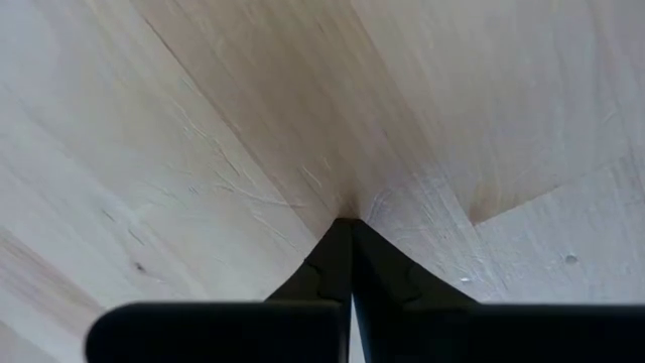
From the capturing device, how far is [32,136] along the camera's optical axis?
0.094 metres

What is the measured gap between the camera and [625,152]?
8.8cm

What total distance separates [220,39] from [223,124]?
0.071ft

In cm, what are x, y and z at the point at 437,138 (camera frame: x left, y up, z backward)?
(-3.2, 1.1, -8.9)

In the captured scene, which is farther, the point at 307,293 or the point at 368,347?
the point at 368,347

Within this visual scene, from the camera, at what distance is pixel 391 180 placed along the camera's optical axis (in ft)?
0.314

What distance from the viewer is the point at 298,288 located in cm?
6.3

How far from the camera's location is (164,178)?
0.324 feet

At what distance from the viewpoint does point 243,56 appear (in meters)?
0.081

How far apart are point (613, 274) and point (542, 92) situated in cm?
7.3

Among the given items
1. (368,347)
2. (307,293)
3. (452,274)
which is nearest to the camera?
(307,293)

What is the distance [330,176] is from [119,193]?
66mm

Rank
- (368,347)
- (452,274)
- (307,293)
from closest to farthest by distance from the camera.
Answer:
1. (307,293)
2. (368,347)
3. (452,274)

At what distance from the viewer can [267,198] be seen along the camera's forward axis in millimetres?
100

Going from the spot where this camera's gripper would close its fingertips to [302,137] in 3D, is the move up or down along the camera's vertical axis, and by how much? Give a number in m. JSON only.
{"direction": "up", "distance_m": 0.030}

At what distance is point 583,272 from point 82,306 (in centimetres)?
18.4

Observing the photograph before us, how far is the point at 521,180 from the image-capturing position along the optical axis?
0.094m

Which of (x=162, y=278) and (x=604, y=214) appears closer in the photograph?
(x=604, y=214)

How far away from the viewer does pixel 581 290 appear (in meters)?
0.112

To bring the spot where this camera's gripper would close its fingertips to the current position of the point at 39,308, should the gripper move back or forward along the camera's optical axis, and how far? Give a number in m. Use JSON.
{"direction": "forward", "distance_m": 0.021}

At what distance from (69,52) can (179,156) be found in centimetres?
3.7

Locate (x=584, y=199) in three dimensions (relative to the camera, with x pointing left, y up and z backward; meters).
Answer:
(-0.078, -0.006, -0.096)

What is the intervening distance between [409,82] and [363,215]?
4.2 centimetres

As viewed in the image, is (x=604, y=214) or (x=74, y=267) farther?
(x=74, y=267)

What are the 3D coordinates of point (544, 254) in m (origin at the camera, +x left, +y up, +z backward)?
(-0.073, -0.025, -0.106)

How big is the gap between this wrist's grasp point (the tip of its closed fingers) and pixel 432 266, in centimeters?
3.0

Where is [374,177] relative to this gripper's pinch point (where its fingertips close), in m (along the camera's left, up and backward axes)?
(-0.005, 0.019, 0.014)
